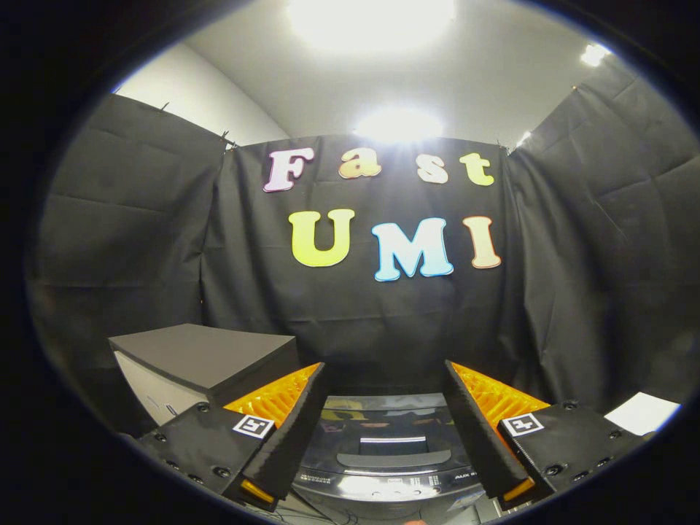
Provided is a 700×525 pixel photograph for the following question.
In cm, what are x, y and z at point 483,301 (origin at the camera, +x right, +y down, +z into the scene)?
(59.8, 20.2, 94.8)

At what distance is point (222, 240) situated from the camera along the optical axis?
1.117 metres

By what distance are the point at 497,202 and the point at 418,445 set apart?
49.39 inches

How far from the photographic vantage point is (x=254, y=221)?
115.1 cm

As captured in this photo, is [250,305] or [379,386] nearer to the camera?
[379,386]

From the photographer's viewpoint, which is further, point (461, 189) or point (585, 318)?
point (461, 189)

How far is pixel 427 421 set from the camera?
0.373 metres

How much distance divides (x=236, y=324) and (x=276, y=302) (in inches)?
10.23

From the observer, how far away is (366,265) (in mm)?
1070

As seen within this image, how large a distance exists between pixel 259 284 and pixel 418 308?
0.764 metres

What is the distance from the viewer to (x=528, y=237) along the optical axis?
0.898 m

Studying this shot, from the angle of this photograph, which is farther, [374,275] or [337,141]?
[337,141]

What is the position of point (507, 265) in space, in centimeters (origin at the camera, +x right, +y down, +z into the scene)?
(74.0, 1.1, 95.9)

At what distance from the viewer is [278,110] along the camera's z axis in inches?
76.61

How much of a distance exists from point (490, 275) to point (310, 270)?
842mm

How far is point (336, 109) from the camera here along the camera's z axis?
1946 millimetres

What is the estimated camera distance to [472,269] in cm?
98.3
